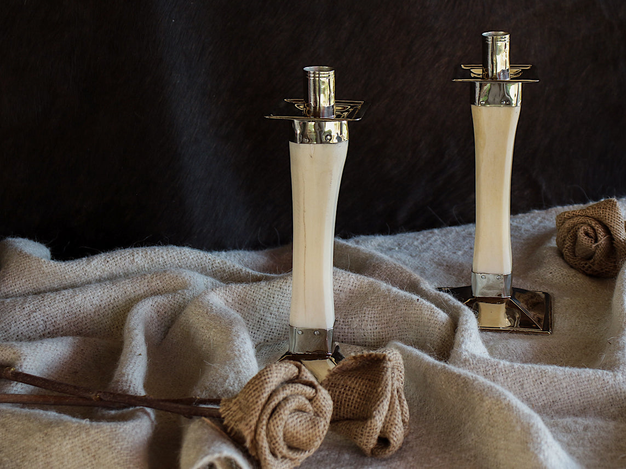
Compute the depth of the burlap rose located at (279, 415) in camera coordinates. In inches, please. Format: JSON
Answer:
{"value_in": 32.2}
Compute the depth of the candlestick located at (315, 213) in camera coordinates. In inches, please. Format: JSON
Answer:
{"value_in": 36.3}
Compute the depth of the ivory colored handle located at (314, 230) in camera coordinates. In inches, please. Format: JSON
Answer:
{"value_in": 36.6}
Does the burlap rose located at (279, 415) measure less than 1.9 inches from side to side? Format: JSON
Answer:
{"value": false}
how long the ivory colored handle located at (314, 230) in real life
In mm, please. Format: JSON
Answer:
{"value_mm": 141}
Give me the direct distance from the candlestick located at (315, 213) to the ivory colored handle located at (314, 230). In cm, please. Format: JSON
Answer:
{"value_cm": 1.4}
